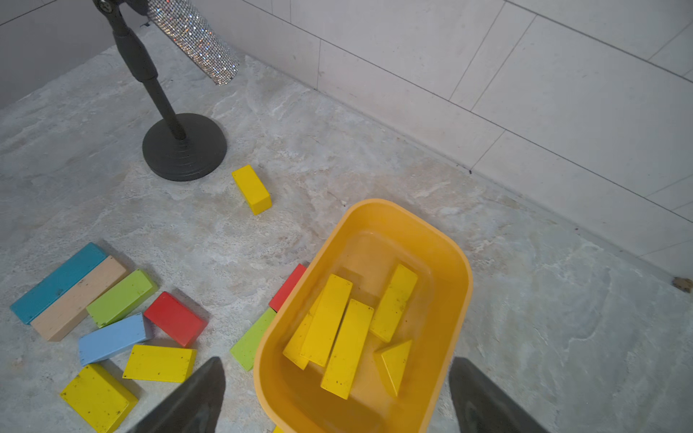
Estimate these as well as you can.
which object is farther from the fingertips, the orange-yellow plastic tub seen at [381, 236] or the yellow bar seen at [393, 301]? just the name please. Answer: orange-yellow plastic tub
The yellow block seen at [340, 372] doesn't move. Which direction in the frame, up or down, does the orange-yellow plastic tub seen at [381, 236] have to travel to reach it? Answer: down
